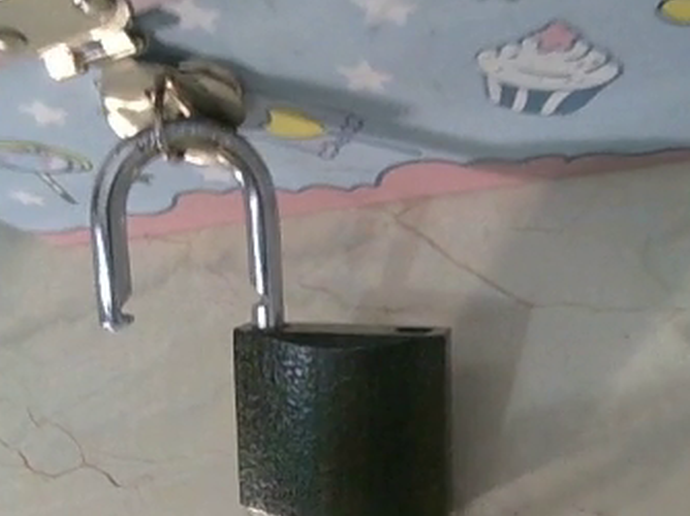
- direct distance the tin seen at 540,29–the padlock seen at 343,426: 2.2 inches
- estimated depth of the tin seen at 540,29: 3.8 inches
- nearer the camera, the spot at 403,205 or the spot at 598,380: The spot at 598,380
- d(the spot at 598,380, the spot at 335,432): 1.5 inches
- the padlock seen at 343,426 distance from lens: 4.4 inches
- estimated depth of the spot at 255,27: 4.0 inches
